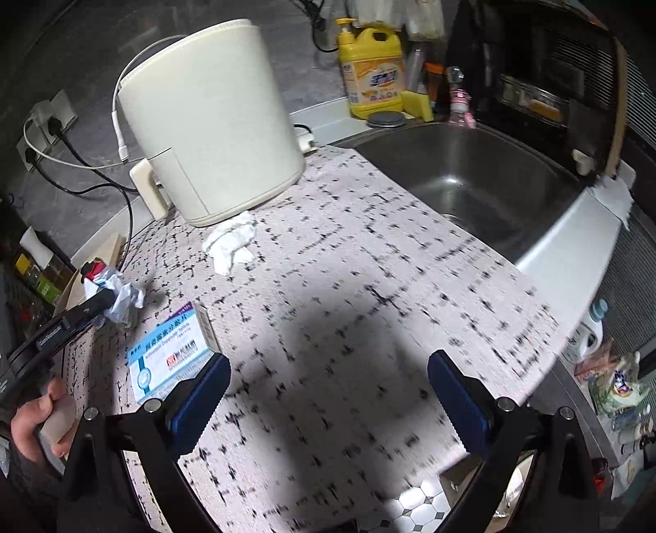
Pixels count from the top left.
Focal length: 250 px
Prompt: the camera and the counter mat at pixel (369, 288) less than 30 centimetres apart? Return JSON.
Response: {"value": true}

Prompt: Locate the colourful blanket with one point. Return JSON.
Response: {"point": null}

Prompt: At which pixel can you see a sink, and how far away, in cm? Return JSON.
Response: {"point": [471, 183], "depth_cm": 48}

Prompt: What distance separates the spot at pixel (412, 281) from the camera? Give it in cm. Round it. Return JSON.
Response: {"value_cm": 21}

